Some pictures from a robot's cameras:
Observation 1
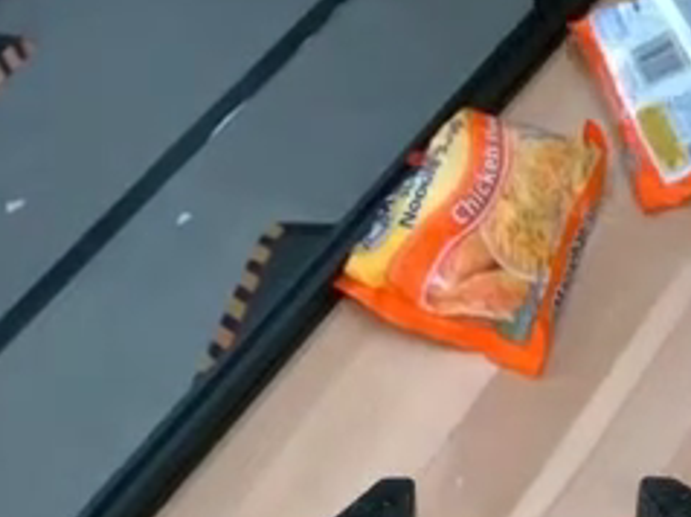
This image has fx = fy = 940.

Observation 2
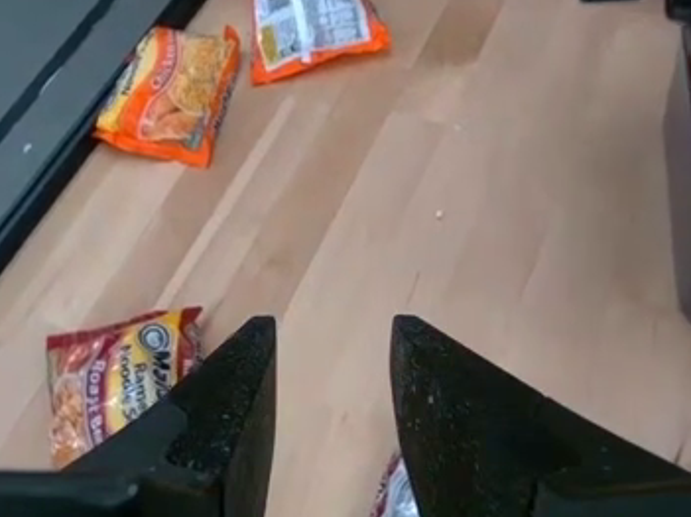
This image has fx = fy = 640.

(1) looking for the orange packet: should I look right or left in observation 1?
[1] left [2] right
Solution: [2]
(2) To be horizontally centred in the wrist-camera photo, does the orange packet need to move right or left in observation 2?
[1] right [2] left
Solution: [1]
